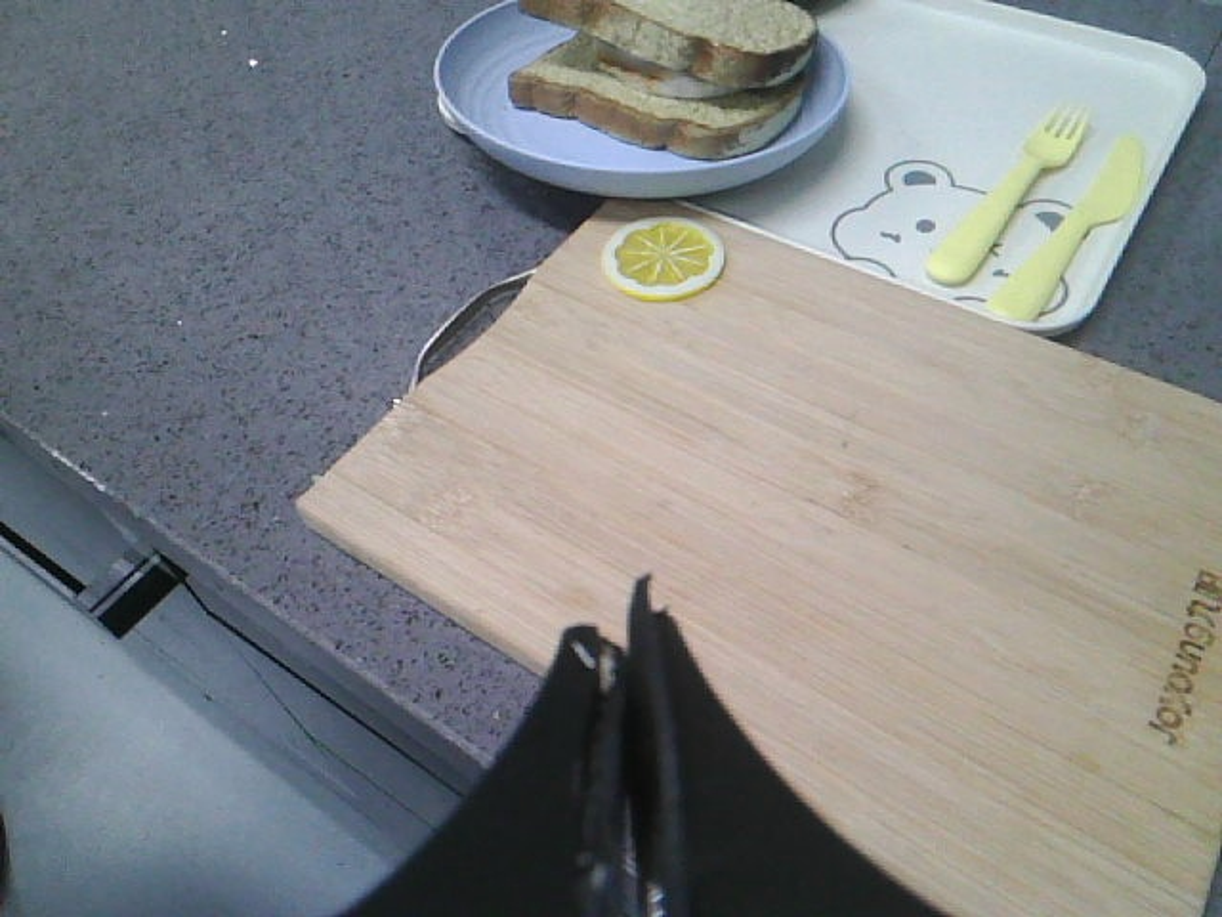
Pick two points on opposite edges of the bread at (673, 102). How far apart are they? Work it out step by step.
True size ≈ 15.3 cm
Opposite edges: (514, 72), (788, 124)
Apparent size = sqrt((788 - 514)^2 + (124 - 72)^2) = 279 px
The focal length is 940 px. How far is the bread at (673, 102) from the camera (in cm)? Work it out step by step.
Depth = focal length * true size / apparent size = 940 * 15.3 / 279 = 51.5 cm
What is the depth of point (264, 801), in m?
1.139
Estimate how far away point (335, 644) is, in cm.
35.2
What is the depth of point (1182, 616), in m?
0.324
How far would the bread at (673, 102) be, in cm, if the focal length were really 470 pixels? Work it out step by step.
Depth = focal length * true size / apparent size = 470 * 15.3 / 279 = 25.8 cm
